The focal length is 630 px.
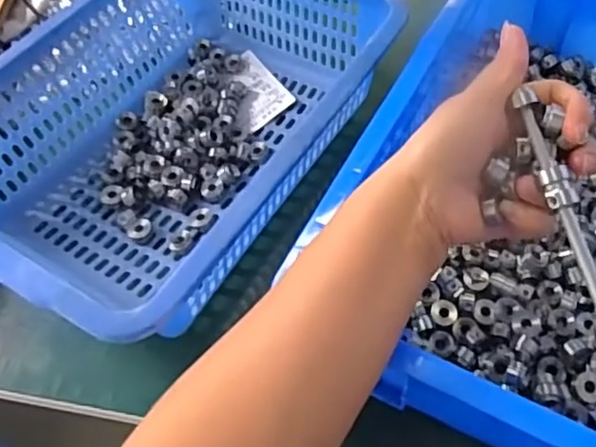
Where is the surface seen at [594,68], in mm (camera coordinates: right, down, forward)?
(286, -149, 568)

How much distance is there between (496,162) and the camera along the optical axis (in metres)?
0.352

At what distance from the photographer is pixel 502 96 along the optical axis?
1.130 feet

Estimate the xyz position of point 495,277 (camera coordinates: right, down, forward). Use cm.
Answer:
(15.4, 4.0, 48.3)

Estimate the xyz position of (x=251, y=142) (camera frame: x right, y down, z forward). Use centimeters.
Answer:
(-4.1, -7.8, 59.8)

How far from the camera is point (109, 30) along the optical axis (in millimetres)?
589

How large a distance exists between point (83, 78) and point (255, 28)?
17.5 cm

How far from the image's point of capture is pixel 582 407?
42.5cm

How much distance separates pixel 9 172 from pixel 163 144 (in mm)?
127

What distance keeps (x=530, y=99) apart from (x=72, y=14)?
0.410 metres

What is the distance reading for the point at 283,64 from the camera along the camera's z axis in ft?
2.110

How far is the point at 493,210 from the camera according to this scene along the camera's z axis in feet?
1.177

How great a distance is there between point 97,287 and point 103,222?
73 millimetres

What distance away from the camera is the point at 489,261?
0.490 meters

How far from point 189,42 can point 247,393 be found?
434mm

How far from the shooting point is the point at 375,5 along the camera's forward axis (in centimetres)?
52.7

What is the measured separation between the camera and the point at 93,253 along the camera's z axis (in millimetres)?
560
